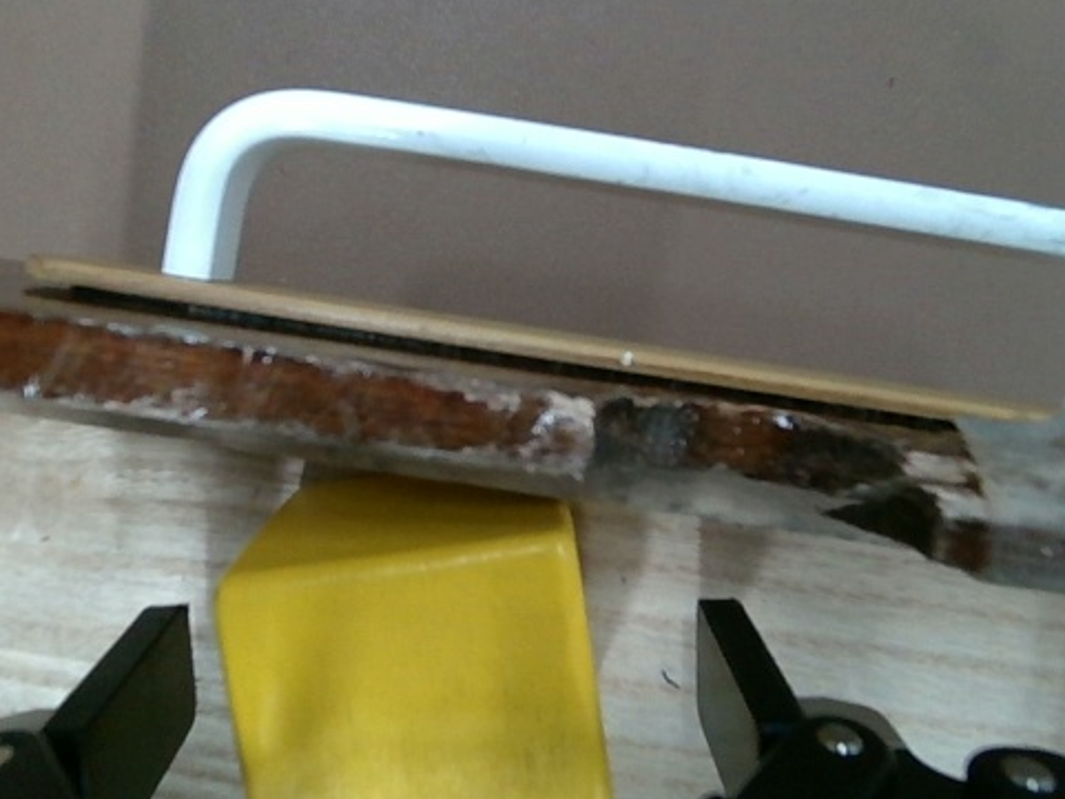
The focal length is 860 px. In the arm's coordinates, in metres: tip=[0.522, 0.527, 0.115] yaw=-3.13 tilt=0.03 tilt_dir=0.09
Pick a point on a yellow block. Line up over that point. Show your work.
Yellow block: at (415, 658)
Going straight down, the gripper lands at: (445, 618)
Gap right in the picture: about 0.001 m
Gap up in the picture: about 0.021 m, after correcting for the viewing angle (in raw pixels, the point is below the landing spot)
Picture right, in the arm's axes = (cos(yaw), sin(yaw)) = (cos(-3.13), sin(-3.13)) = (-1.000, -0.012)
Picture up, in the arm's axes = (-sin(yaw), cos(yaw)) = (0.012, -1.000)
Move = gap right * picture right + gap up * picture up = 0.001 * (-1.000, -0.012) + 0.021 * (0.012, -1.000) = (-0.001, -0.021) m
New position = tip + move = (0.522, 0.527) + (-0.001, -0.021) = (0.521, 0.506) m
Length of the move = sqrt((-0.001)^2 + (-0.021)^2) = 0.021 m
Lined up to begin with (within 0.02 m)? 0.021 >= 0.02, so no
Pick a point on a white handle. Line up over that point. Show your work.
White handle: at (674, 171)
Going straight down, the gripper lands at: (445, 618)
Gap right in the picture: about 0.037 m
Gap up in the picture: about 0.084 m
Picture right, in the arm's axes = (cos(yaw), sin(yaw)) = (cos(-3.13), sin(-3.13)) = (-1.000, -0.012)
Picture up, in the arm's axes = (-sin(yaw), cos(yaw)) = (0.012, -1.000)
Move = gap right * picture right + gap up * picture up = 0.037 * (-1.000, -0.012) + 0.084 * (0.012, -1.000) = (-0.036, -0.084) m
New position = tip + move = (0.522, 0.527) + (-0.036, -0.084) = (0.486, 0.443) m
Length of the move = sqrt((-0.036)^2 + (-0.084)^2) = 0.091 m
Lined up to begin with (within 0.02 m)? 0.091 >= 0.02, so no
